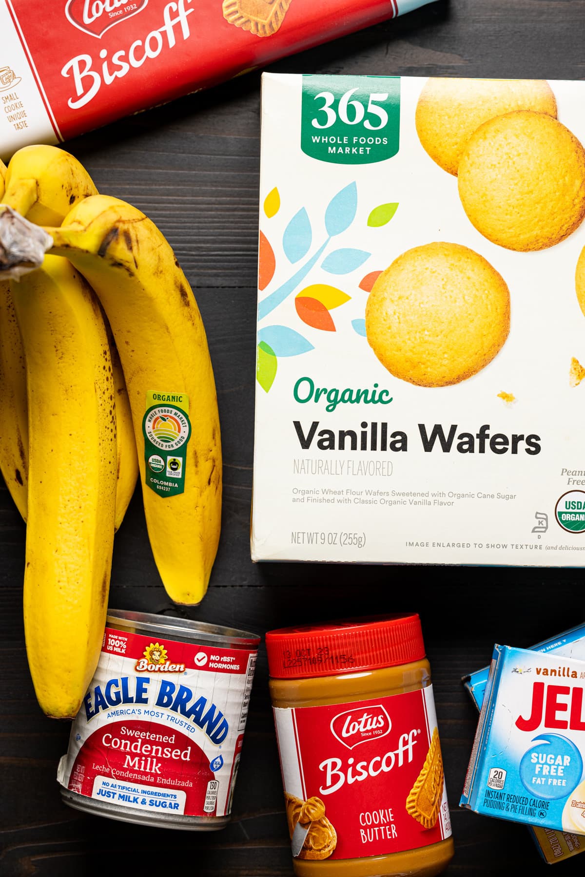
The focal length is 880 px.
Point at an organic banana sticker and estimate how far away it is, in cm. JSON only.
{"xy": [165, 441], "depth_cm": 36.6}
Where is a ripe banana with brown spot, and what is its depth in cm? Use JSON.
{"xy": [67, 480], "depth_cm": 34.9}
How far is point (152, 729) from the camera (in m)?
0.354
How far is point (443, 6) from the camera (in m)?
0.396
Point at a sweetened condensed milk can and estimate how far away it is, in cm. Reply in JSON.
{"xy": [162, 723], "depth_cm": 35.4}
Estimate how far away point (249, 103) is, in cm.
39.7
